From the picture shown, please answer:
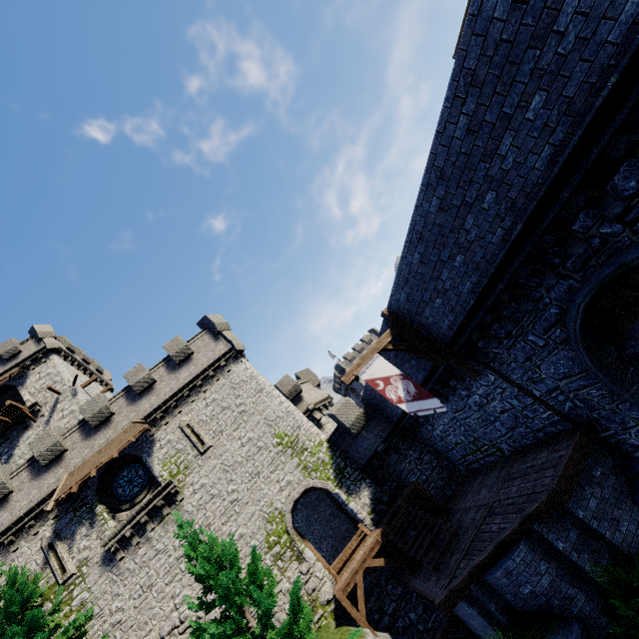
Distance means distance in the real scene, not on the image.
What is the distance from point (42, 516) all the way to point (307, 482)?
14.7m

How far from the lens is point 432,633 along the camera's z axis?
14023 mm

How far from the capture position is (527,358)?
31.9 feet

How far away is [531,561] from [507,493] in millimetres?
2450

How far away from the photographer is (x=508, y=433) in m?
12.6

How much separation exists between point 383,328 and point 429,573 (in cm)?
959

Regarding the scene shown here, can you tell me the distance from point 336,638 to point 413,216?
16283mm

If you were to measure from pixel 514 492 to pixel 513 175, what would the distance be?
9.83m

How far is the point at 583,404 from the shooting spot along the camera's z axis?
9320 mm

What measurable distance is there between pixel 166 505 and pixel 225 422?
523cm

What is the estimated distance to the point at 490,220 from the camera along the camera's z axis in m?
7.35

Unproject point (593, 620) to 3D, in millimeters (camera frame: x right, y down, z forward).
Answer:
(6859, 7534, 7996)

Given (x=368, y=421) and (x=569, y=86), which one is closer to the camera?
(x=569, y=86)

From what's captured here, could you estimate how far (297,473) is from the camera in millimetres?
18766

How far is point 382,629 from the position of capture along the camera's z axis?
14250mm

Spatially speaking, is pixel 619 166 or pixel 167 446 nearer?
pixel 619 166

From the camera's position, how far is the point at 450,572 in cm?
1064

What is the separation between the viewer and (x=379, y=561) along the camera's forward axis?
46.8ft

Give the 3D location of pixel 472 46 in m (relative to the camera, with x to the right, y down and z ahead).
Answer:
(2.71, -4.82, 5.64)

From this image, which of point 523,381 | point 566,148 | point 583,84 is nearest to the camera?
point 583,84

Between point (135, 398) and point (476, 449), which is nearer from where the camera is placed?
point (476, 449)

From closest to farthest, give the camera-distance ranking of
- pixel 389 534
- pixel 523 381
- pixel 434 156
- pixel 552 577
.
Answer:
pixel 434 156, pixel 552 577, pixel 523 381, pixel 389 534

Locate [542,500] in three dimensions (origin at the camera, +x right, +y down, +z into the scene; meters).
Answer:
(6.08, 4.94, 8.71)
